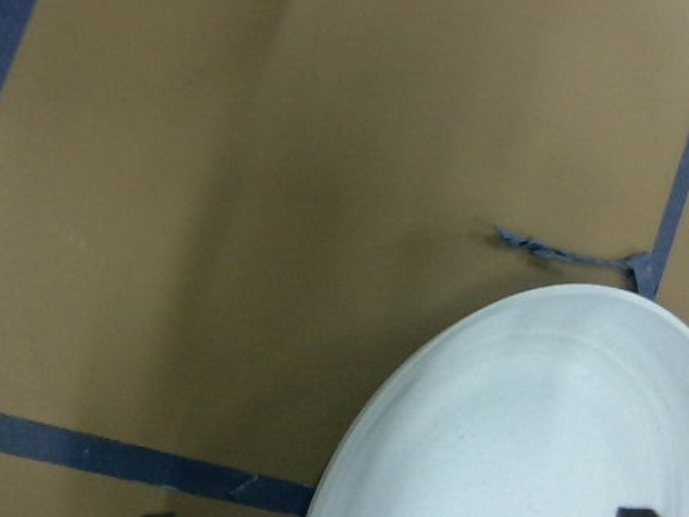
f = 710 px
Not the pixel distance, the real one: how far is the spot at pixel column 139, row 2 from the spot at pixel column 232, row 186?
Answer:
Just about 6.1 cm.
From where the camera stands, is the spot at pixel column 403, row 500 or the spot at pixel column 139, row 2 closer?
Answer:
The spot at pixel column 139, row 2 sits closer.
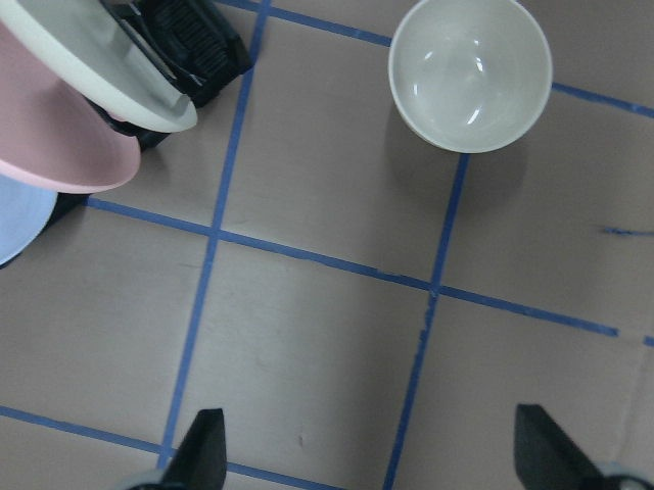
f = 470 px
Not the pixel distance, the real one: how far is the spot at pixel column 61, row 248 from the spot at pixel column 624, row 166?
Answer:
Just about 60.5 cm.
